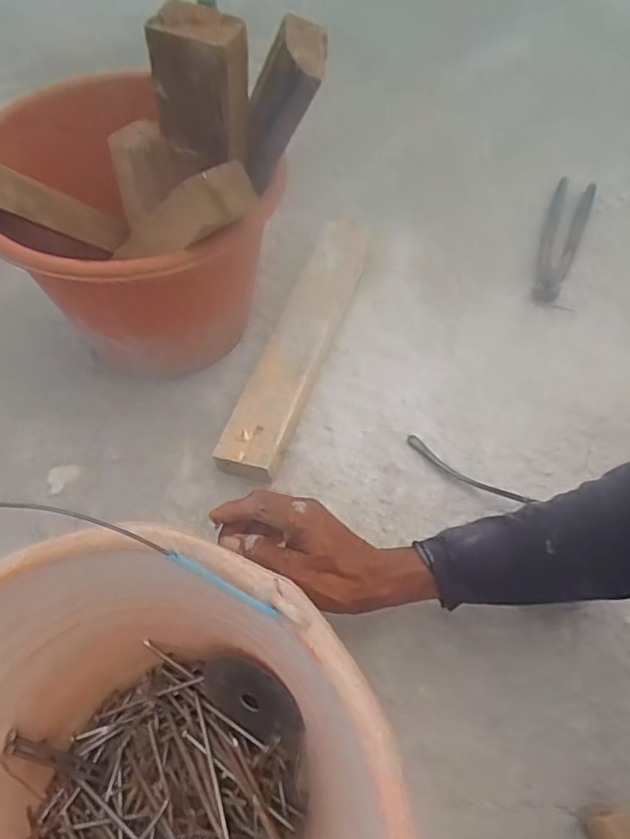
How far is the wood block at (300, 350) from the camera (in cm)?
63.4
